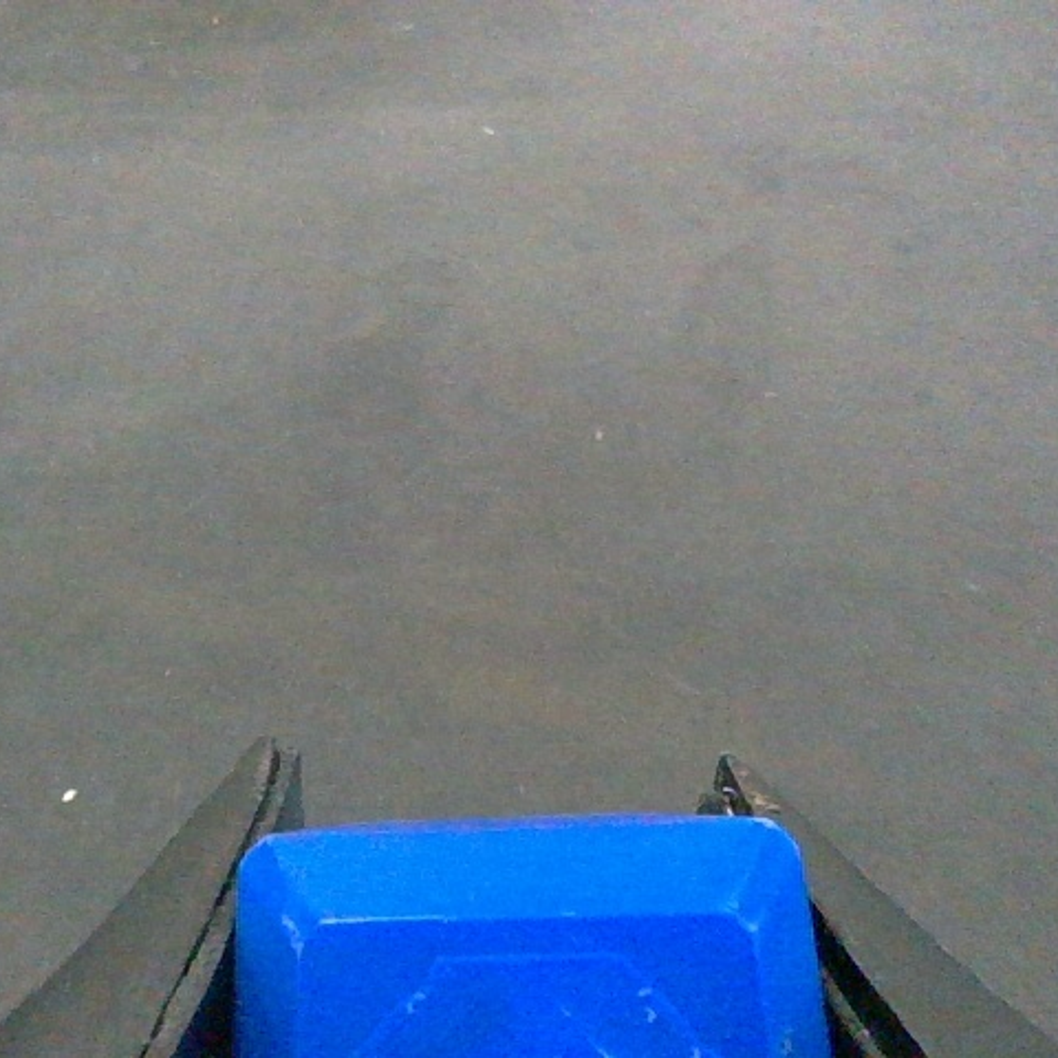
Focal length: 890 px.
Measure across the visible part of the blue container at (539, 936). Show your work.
Actual size ≈ 4.5 cm
Edges: (236, 936), (812, 936)
Apparent size = 812 − 236 = 576 px
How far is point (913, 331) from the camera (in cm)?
53.3
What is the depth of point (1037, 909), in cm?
29.1
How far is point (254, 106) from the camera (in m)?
0.808
